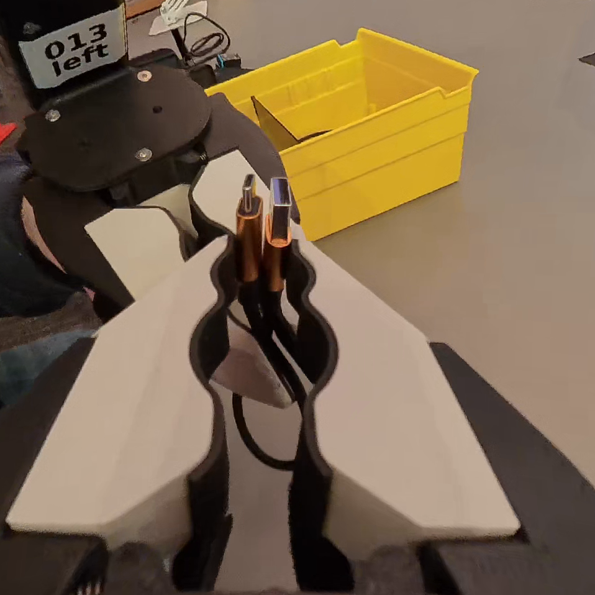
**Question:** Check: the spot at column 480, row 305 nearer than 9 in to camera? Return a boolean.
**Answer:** False

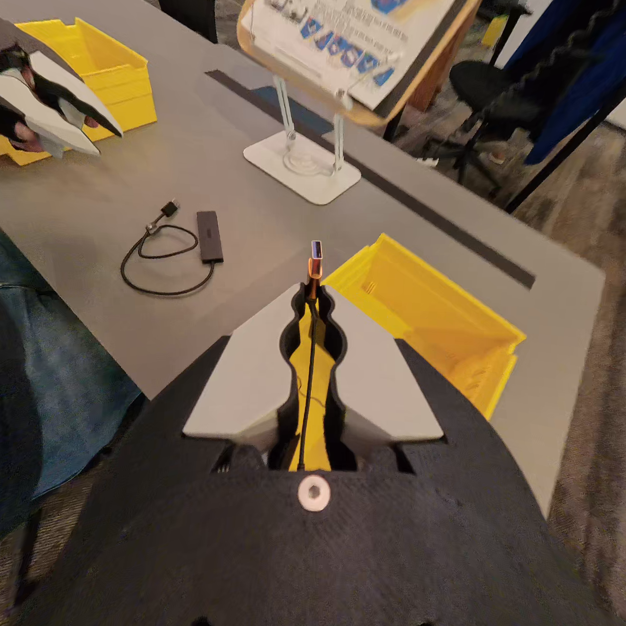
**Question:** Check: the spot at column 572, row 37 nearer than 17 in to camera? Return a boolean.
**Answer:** False

